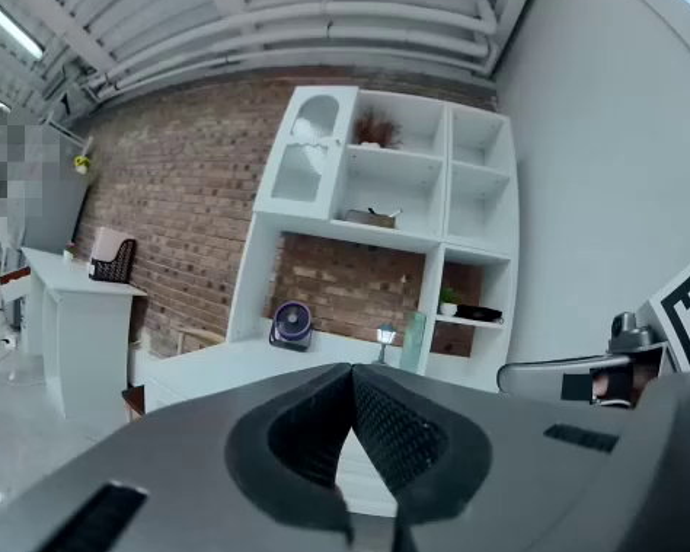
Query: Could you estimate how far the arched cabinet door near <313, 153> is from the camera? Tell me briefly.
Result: About 76.8 cm from the camera.
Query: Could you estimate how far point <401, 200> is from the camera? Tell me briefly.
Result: About 97.0 cm from the camera.
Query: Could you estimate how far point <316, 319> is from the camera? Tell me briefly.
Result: About 103.3 cm from the camera.
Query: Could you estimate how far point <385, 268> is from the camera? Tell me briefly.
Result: About 102.1 cm from the camera.
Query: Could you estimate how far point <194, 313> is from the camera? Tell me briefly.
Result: About 110.0 cm from the camera.
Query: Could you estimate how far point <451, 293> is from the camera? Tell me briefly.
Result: About 74.4 cm from the camera.
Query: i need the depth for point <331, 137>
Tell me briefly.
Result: Maybe 75.4 cm.
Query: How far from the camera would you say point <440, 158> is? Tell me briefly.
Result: I'd estimate 73.1 cm.
